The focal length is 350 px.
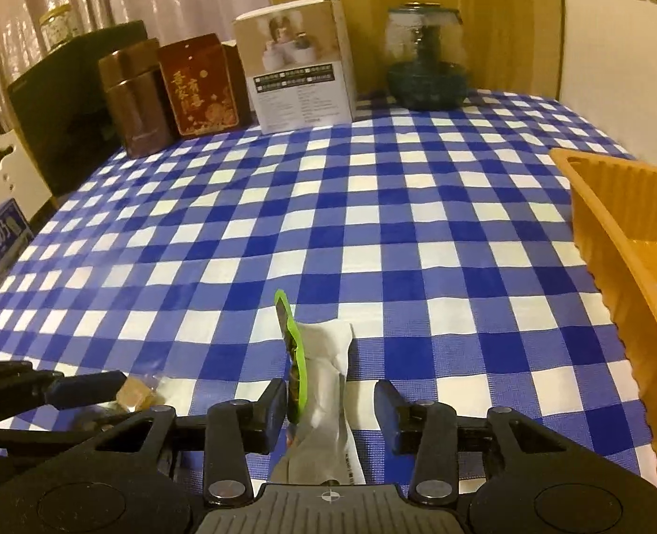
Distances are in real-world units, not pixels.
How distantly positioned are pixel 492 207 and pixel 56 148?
974 millimetres

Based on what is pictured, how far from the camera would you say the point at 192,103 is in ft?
1.574

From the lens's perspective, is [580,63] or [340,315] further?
[580,63]

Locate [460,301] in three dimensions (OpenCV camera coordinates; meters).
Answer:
(0.081, 0.020, 0.207)

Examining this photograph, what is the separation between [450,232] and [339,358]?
0.461 feet

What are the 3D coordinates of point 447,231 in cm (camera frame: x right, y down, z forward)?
(9.1, -2.8, 25.9)

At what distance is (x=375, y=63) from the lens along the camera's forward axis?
522 millimetres

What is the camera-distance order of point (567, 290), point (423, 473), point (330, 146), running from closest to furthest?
point (423, 473), point (567, 290), point (330, 146)

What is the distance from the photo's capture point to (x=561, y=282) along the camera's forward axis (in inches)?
8.06

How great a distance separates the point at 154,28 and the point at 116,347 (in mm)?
1519

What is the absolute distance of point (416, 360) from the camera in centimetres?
18.1

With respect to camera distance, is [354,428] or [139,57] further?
[139,57]

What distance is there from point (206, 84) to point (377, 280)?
1.394ft

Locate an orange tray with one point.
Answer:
[638,269]

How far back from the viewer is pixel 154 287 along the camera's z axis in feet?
0.862

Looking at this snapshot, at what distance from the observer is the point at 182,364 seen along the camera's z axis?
0.203m

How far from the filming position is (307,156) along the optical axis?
0.397 m

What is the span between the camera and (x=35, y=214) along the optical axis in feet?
3.518
